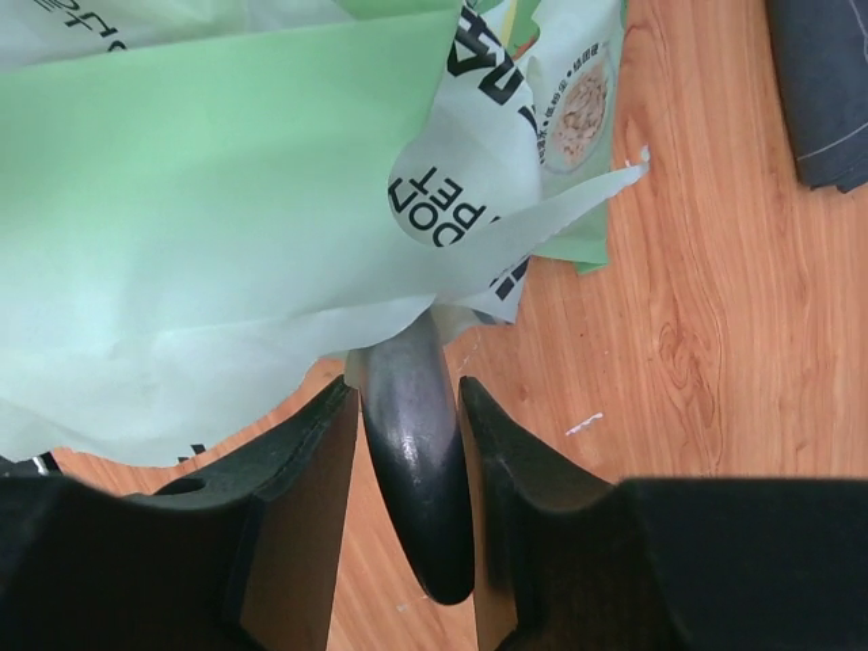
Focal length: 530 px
Please estimate the fingertips' distance from the dark grey cloth at x=818, y=34. Give it in inches.
11.6 inches
